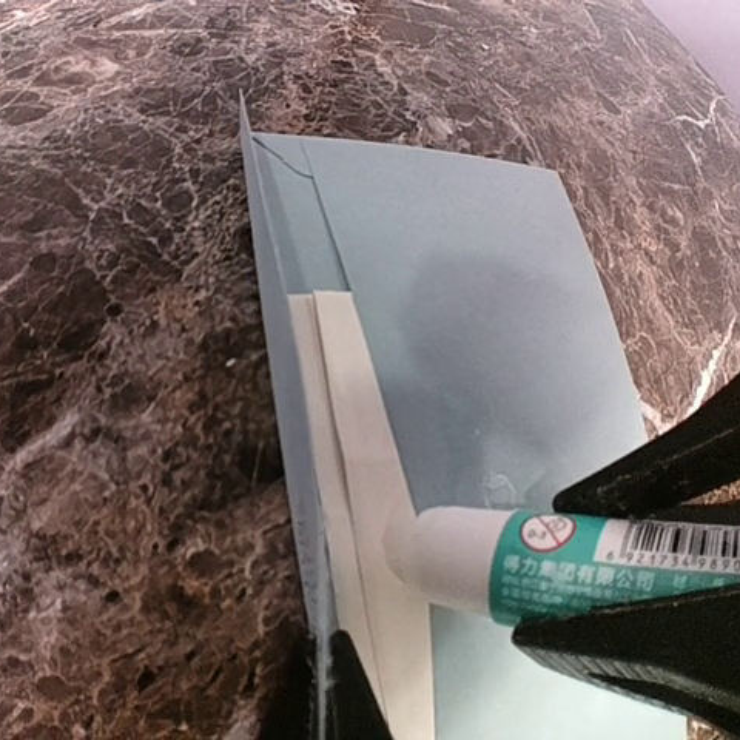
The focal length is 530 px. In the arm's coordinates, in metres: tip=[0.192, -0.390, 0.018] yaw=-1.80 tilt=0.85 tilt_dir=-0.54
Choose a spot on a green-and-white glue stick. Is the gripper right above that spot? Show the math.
Green-and-white glue stick: at (514, 566)
Going straight down, the gripper lands at: (314, 649)
Offset right in the picture ≈ 0.026 m
Offset up in the picture ≈ 0.014 m
Picture right, in the arm's axes = (cos(yaw), sin(yaw)) = (cos(-1.80), sin(-1.80)) = (-0.227, -0.974)
Picture up, in the arm's axes = (-sin(yaw), cos(yaw)) = (0.974, -0.227)
Move = offset right * picture right + offset up * picture up = 0.026 * (-0.227, -0.974) + 0.014 * (0.974, -0.227) = (0.008, -0.029) m
New position = tip + move = (0.192, -0.390) + (0.008, -0.029) = (0.200, -0.419) m
Length of the move = sqrt(0.008^2 + (-0.029)^2) = 0.030 m
Lined up (within 0.02 m)? 0.030 >= 0.02, so no
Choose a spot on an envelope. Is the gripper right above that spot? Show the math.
Envelope: at (458, 250)
Going straight down, the gripper lands at: (314, 649)
Offset right in the picture ≈ 0.044 m
Offset up in the picture ≈ 0.101 m
Picture right, in the arm's axes = (cos(yaw), sin(yaw)) = (cos(-1.80), sin(-1.80)) = (-0.227, -0.974)
Picture up, in the arm's axes = (-sin(yaw), cos(yaw)) = (0.974, -0.227)
Move = offset right * picture right + offset up * picture up = 0.044 * (-0.227, -0.974) + 0.101 * (0.974, -0.227) = (0.088, -0.066) m
New position = tip + move = (0.192, -0.390) + (0.088, -0.066) = (0.280, -0.456) m
Length of the move = sqrt(0.088^2 + (-0.066)^2) = 0.110 m
Lined up (within 0.02 m)? 0.110 >= 0.02, so no
